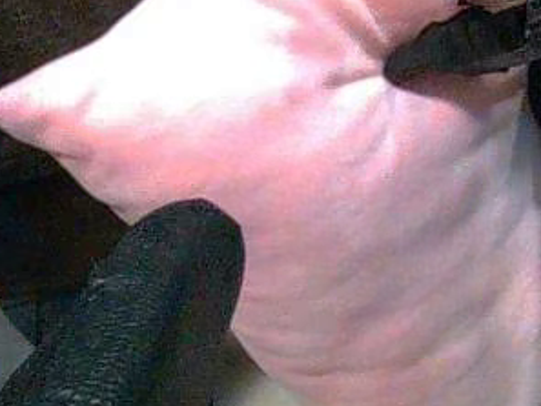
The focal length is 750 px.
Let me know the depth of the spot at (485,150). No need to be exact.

322 mm

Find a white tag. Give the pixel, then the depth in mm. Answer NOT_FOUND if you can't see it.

NOT_FOUND

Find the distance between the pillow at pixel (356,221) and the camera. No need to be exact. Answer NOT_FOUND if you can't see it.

300 mm

